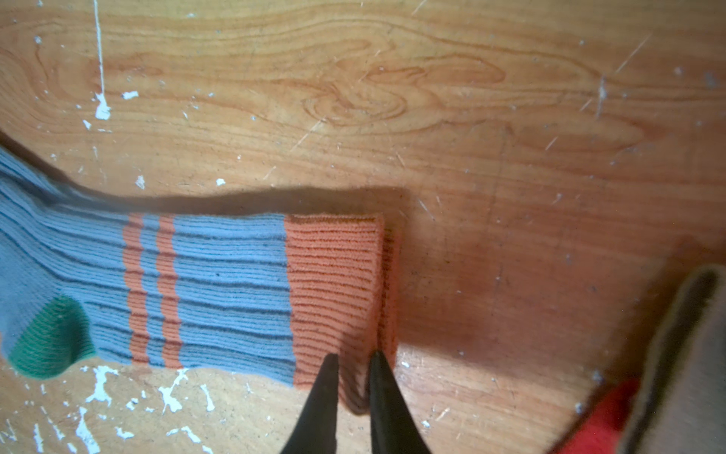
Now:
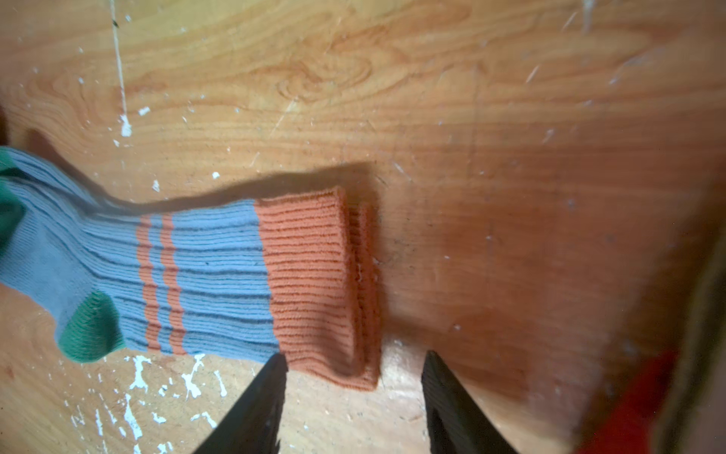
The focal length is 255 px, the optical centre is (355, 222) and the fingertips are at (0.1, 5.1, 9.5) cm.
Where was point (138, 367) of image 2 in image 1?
[100, 378]
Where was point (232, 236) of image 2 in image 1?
[253, 249]
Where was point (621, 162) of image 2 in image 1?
[610, 229]
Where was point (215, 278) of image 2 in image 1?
[226, 290]
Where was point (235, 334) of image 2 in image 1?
[247, 349]
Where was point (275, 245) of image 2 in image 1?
[302, 263]
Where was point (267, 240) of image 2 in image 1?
[294, 257]
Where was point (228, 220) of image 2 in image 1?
[250, 232]
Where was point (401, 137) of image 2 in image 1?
[428, 177]
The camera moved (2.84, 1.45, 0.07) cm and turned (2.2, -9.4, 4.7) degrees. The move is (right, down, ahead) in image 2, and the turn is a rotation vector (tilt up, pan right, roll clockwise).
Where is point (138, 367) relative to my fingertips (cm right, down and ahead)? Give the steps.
In image 1: (100, 378)
Lens distortion: small
Corrected for the turn = (100, 378) rotated by (-2.2, 9.4, -4.7) degrees = (180, 387)
Shift in x = 180 - 138 = 42 px
Pixels from centre = 180 - 355 = -175 px
Depth = (focal length * move right - pixels from centre * move ahead) / shift = (255 * 2.84 - (-175) * 0.07) / 42 = (724.2 - (-12.25)) / 42 = 736.45 / 42 = 17.5 cm
Right of the camera: about -14.9 cm
Down from the camera: about 9.3 cm
From the fingertips = (right, down, depth) - fingertips = (-14.9, 9.3, 17.5) - (0.1, 5.1, 9.5) = (-15.0, 4.2, 8.0) cm
Between the fingers? no
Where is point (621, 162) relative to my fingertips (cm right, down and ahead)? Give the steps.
In image 1: (610, 229)
Lens distortion: small
Corrected for the turn = (610, 229) rotated by (-2.2, 9.4, -4.7) degrees = (711, 214)
Shift in x = 711 - 621 = 90 px
Pixels from centre = 711 - 355 = 356 px
Depth = (focal length * move right - pixels from centre * move ahead) / shift = (255 * 2.84 - 356 * 0.07) / 90 = (724.2 - 24.92) / 90 = 699.28 / 90 = 7.8 cm
Right of the camera: about 8.2 cm
Down from the camera: about -1.7 cm
From the fingertips = (right, down, depth) - fingertips = (8.2, -1.7, 7.8) - (0.1, 5.1, 9.5) = (8.1, -6.8, -1.7) cm
Between the fingers? no
